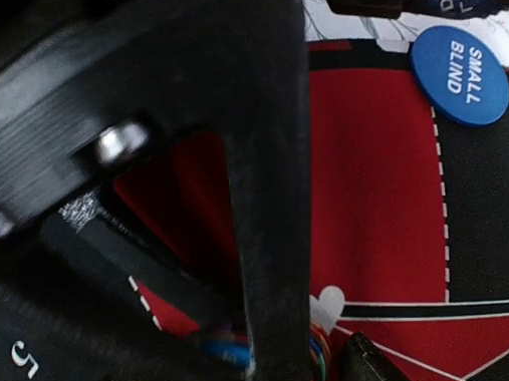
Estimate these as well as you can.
Relative to where the gripper currently aims, the blue button at pixel (460, 74) lies 3 in to the right and 3 in up.
The estimated depth of the blue button at pixel (460, 74) from the camera is 5 in.
